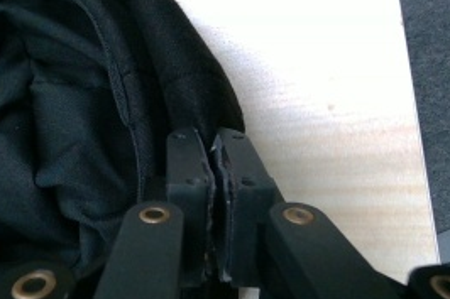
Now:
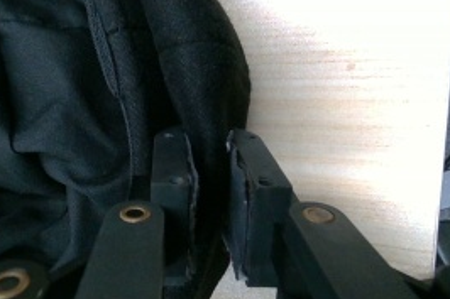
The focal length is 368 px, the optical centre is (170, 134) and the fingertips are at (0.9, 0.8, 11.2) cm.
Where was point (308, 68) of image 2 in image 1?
[295, 111]
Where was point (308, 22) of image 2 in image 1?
[291, 76]
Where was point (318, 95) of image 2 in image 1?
[307, 133]
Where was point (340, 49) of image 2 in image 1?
[320, 95]
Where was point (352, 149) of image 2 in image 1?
[343, 179]
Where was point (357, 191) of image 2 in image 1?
[355, 220]
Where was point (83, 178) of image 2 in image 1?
[95, 214]
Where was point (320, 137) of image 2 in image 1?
[313, 171]
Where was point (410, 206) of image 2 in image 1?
[405, 230]
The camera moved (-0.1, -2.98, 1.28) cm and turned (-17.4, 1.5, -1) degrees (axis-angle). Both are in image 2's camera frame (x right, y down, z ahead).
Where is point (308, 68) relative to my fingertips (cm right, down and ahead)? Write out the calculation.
Match in image 1: (295, 111)
Lens distortion: small
With the camera's turn undone = (295, 111) rotated by (17.4, -1.5, 1) degrees = (294, -4)
Parallax in y = -4 − 68 = -72 px
Pixels from centre = -4 − 134 = -138 px
Depth = (focal length × move down − pixels from centre × move ahead) ÷ parallax = (368 × (-2.98) − (-138) × 1.28) ÷ (-72) = (-1096.64 − (-176.64)) ÷ (-72) = -920 ÷ (-72) = 12.8 cm
Right of the camera = (x − centre x) × depth ÷ focal length = (308 − 170) × 12.8 ÷ 368 = 4.8 cm
Down from the camera = (y − centre y) × depth ÷ focal length = (68 − 134) × 12.8 ÷ 368 = -2.3 cm
From the fingertips = (right, down, depth) − fingertips = (4.8, -2.3, 12.8) − (0.9, 0.8, 11.2) = (3.9, -3.1, 1.6) cm
Between the fingers? no
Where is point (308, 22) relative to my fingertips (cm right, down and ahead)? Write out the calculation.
Match in image 1: (291, 76)
Lens distortion: small
With the camera's turn undone = (291, 76) rotated by (17.4, -1.5, 1) degrees = (294, -45)
Parallax in y = -45 − 22 = -67 px
Pixels from centre = -45 − 134 = -179 px
Depth = (focal length × move down − pixels from centre × move ahead) ÷ parallax = (368 × (-2.98) − (-179) × 1.28) ÷ (-67) = (-1096.64 − (-229.12)) ÷ (-67) = -867.52 ÷ (-67) = 12.9 cm
Right of the camera = (x − centre x) × depth ÷ focal length = (308 − 170) × 12.9 ÷ 368 = 4.8 cm
Down from the camera = (y − centre y) × depth ÷ focal length = (22 − 134) × 12.9 ÷ 368 = -3.9 cm
From the fingertips = (right, down, depth) − fingertips = (4.8, -3.9, 12.9) − (0.9, 0.8, 11.2) = (3.9, -4.7, 1.7) cm
Between the fingers? no
